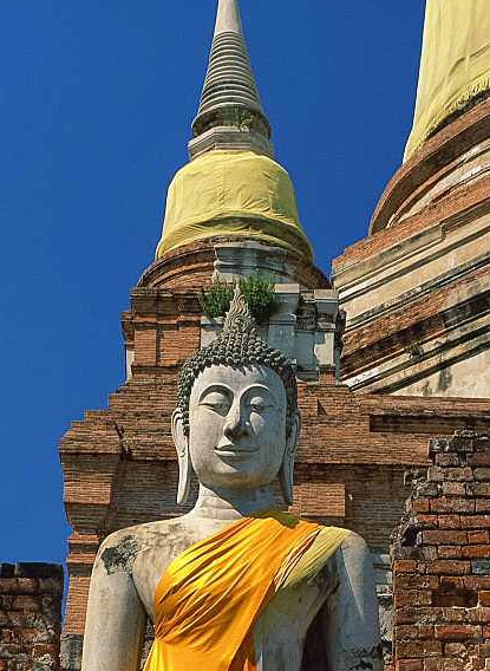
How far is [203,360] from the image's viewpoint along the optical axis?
26.7ft

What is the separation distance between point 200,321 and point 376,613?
9431mm

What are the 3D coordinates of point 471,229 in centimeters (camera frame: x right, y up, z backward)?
(258, 120, -1831)

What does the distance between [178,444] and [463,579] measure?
7.56 ft

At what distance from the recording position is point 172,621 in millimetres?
7334

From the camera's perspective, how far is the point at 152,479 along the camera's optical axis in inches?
580

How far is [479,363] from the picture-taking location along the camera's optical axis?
1673cm

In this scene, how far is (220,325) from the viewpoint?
16.7m

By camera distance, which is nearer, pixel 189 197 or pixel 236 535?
pixel 236 535

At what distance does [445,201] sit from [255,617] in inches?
489

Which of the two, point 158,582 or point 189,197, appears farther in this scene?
point 189,197

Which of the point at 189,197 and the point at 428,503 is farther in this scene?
the point at 189,197

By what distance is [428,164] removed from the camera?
20737 mm

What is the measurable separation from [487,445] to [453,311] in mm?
10602

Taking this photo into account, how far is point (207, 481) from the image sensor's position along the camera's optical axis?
7930 mm

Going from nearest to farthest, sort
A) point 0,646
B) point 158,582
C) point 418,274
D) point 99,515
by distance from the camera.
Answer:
point 0,646, point 158,582, point 99,515, point 418,274

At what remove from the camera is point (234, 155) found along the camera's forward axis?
21.8 m

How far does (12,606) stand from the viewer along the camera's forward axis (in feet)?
20.5

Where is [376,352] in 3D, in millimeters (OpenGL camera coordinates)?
(1440, -188, -17708)

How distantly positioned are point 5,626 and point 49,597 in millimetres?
198

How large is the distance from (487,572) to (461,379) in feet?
34.8

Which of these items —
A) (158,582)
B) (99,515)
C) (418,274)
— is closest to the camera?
(158,582)

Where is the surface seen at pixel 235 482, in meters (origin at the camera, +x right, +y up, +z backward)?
(-0.05, -0.71, -7.85)
